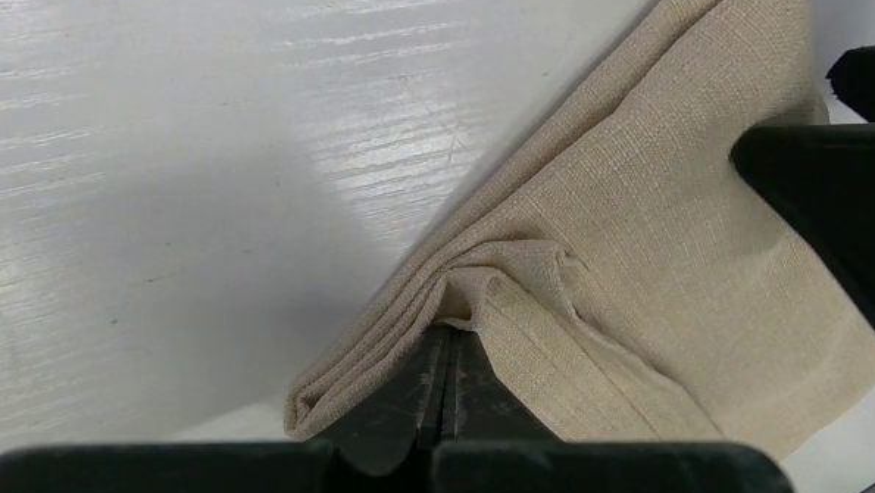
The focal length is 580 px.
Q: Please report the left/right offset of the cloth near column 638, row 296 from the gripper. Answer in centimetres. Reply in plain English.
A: Should be 5.6 cm to the right.
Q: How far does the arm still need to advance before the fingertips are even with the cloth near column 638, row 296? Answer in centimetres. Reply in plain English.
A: About 2.3 cm.
